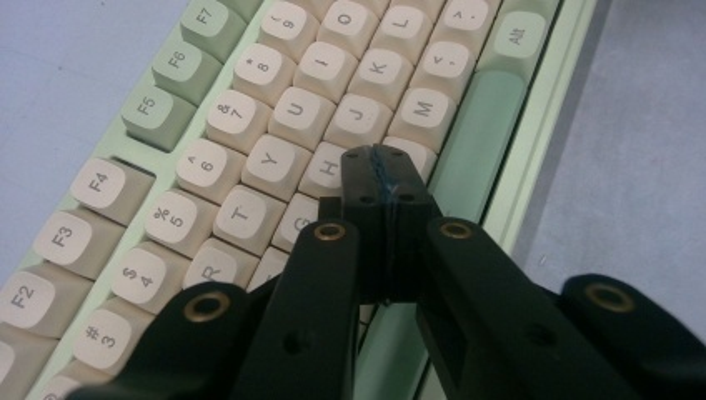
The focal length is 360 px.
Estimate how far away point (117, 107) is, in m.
0.17
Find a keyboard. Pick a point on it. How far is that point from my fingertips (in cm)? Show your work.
Where the fingertips would meet: pixel (369, 184), depth: about 10.8 cm
Keyboard: pixel (283, 82), depth: about 12.1 cm
Forward = object depth - fingertip depth = 12.1 - 10.8 = 1.3 cm
Right of the fingertips: about -2.8 cm
Down from the fingertips: about -3.5 cm
Total distance = sqrt(forward^2 + right^2 + down^2) = sqrt(1.3^2 + (-2.8)^2 + (-3.5)^2) = 4.7 cm
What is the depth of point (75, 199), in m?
0.11
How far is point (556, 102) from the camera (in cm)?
11.6
